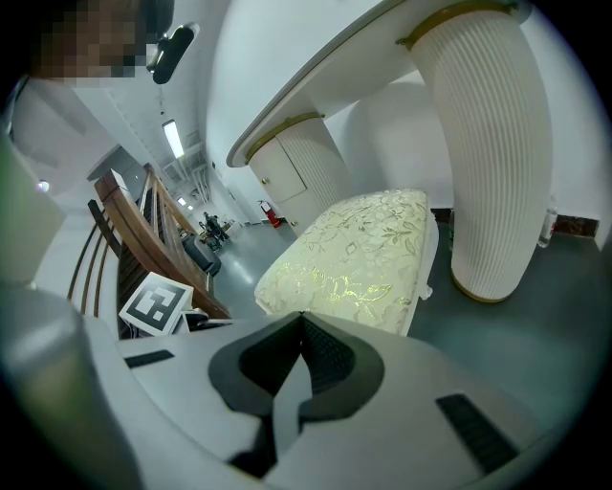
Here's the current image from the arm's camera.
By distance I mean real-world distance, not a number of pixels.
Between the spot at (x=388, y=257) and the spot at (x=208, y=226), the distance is 4.84 m.
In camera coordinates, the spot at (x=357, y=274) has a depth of 0.16 m.
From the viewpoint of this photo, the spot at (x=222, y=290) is 1.58 m away.
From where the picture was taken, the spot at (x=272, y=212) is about 2.17 m away.
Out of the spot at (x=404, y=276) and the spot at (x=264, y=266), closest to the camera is the spot at (x=404, y=276).
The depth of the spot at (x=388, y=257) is 0.15 m.
